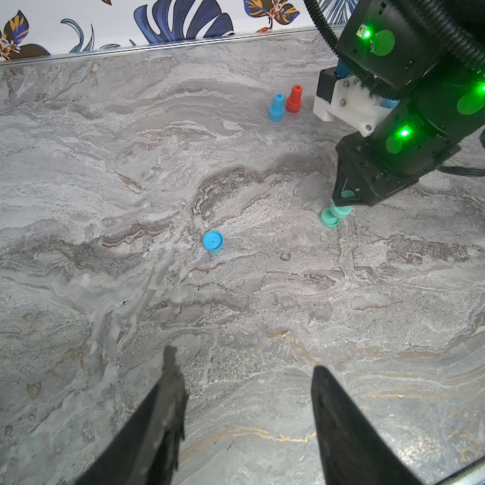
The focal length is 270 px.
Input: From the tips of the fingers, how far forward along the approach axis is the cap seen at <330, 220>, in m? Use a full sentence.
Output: Measured along the approach axis, the fingertips are short of the cap seen at <330, 220> by 0.284 m.
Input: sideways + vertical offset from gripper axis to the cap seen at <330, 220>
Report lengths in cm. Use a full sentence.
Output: To center the cap seen at <330, 220> on the tool axis, the gripper moves 11.6 cm to the right and 7.5 cm down.
